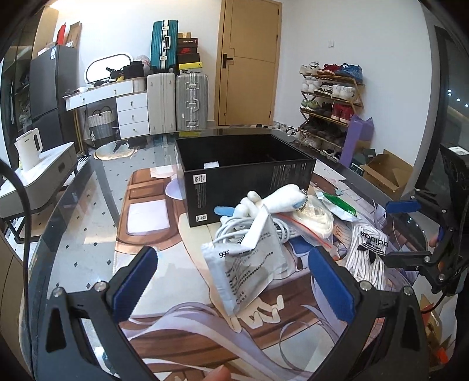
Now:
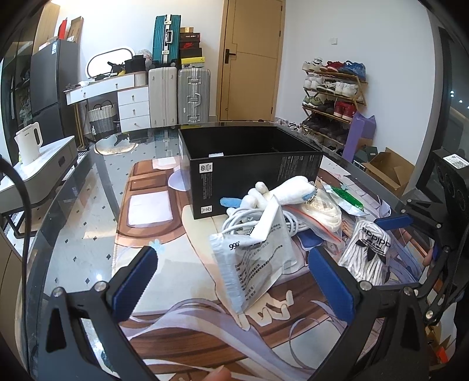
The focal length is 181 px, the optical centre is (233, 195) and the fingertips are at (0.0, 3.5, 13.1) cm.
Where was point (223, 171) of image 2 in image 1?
[217, 181]
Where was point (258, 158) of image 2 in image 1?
[250, 168]
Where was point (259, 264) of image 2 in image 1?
[250, 270]
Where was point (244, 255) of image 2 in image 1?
[235, 263]
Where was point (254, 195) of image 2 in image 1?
[246, 204]
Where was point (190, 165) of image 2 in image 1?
[184, 177]
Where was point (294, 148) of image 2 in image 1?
[288, 155]
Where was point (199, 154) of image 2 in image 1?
[194, 164]
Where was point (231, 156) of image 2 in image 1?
[224, 167]
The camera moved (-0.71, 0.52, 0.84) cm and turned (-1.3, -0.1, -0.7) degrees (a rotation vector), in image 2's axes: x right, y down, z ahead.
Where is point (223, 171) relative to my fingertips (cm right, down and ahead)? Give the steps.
In image 1: (217, 181)
Lens distortion: small
Corrected for the turn = (217, 181) rotated by (1.3, 0.1, 0.7) degrees = (217, 177)
Disparity in x = 217 − 223 = -6 px, too small to triangulate
Depth by eye ≈ 18.1 cm
Right of the camera = (x − centre x) × depth ÷ focal length = (223 − 233) × 18.1 ÷ 181 = -1.0 cm
Down from the camera = (y − centre y) × depth ÷ focal length = (171 − 195) × 18.1 ÷ 181 = -2.4 cm
From the fingertips = (right, down, depth) − fingertips = (-1.0, -2.4, 18.1) − (0.0, 3.5, 13.1) = (-1.0, -5.9, 5.0) cm
Between the fingers? no
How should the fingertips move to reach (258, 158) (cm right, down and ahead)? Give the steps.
In image 1: (250, 168)
Lens distortion: small
Corrected for the turn = (250, 168) rotated by (1.3, 0.1, 0.7) degrees = (251, 164)
Disparity in x = 251 − 258 = -7 px, too small to triangulate
Depth by eye ≈ 18.7 cm
Right of the camera = (x − centre x) × depth ÷ focal length = (258 − 233) × 18.7 ÷ 181 = 2.6 cm
Down from the camera = (y − centre y) × depth ÷ focal length = (158 − 195) × 18.7 ÷ 181 = -3.8 cm
From the fingertips = (right, down, depth) − fingertips = (2.6, -3.8, 18.7) − (0.0, 3.5, 13.1) = (2.6, -7.3, 5.6) cm
Between the fingers? no
